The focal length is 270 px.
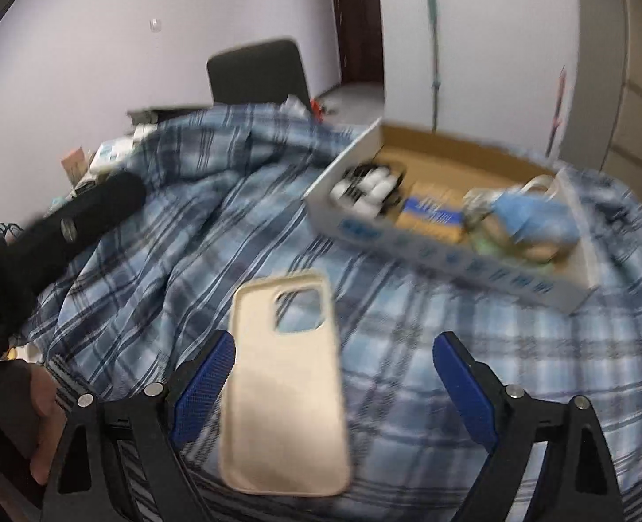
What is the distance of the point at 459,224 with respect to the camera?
0.202 metres

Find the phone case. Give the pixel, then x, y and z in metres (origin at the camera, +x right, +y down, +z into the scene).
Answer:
(286, 387), at (-0.021, 0.076, 0.151)

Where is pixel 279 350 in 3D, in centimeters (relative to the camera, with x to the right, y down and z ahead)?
(-2.7, 5.8, 16.9)

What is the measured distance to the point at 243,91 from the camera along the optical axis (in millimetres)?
830

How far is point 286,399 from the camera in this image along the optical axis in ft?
0.477

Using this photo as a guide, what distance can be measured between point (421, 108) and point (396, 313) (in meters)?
1.301

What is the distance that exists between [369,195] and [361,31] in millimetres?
4007

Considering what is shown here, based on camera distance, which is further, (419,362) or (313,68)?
(313,68)

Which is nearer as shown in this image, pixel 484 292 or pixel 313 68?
pixel 484 292

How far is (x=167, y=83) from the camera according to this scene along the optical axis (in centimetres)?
124.0

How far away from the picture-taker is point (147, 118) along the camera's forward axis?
41.4 cm

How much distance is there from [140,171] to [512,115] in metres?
1.417

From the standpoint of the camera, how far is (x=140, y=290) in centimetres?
19.9

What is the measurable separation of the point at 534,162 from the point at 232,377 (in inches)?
14.52

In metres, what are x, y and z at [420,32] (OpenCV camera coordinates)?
(0.435, -1.028, 0.836)

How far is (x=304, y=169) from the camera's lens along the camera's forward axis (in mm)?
317

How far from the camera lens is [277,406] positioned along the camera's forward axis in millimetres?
143

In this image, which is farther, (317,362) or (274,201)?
(274,201)
